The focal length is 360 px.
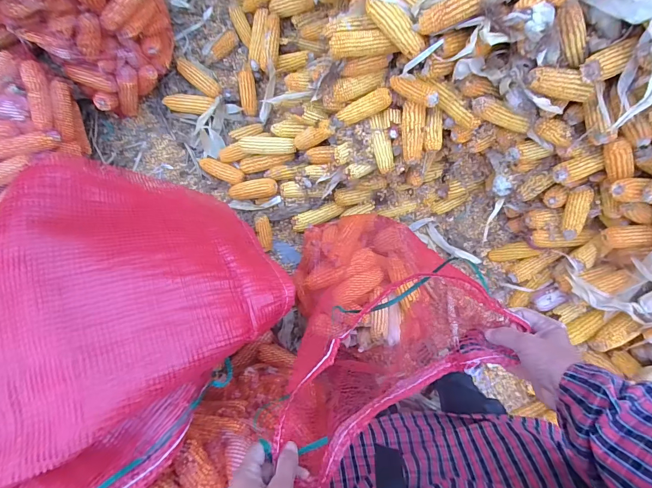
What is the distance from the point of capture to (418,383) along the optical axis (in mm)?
457

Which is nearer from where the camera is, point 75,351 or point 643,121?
point 75,351

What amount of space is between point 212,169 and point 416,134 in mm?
577

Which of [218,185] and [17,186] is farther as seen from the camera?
[218,185]

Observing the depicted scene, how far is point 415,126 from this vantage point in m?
0.820

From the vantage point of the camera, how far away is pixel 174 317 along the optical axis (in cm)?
50.1

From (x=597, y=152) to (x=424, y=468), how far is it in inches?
29.18

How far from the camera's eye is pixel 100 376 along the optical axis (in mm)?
443

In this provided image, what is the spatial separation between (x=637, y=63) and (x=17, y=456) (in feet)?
3.523

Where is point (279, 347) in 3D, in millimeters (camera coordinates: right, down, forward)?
(-137, 306, 1069)

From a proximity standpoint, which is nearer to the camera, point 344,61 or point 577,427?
point 577,427

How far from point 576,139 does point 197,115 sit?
953 millimetres

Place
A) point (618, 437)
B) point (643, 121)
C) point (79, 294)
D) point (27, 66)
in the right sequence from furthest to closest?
point (27, 66) → point (643, 121) → point (79, 294) → point (618, 437)

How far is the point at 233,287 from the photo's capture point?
1.865 feet

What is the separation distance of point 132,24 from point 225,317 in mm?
709

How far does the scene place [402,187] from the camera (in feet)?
3.352

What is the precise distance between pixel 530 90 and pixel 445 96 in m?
0.176

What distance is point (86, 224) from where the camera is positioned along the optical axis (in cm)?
51.9

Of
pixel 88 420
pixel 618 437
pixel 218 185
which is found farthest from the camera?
pixel 218 185

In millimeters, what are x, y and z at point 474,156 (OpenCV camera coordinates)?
(404, -238, 981)

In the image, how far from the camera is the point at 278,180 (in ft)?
3.344

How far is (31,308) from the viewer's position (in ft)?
1.456

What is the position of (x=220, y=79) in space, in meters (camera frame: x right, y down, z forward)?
(-0.301, -0.470, 1.030)
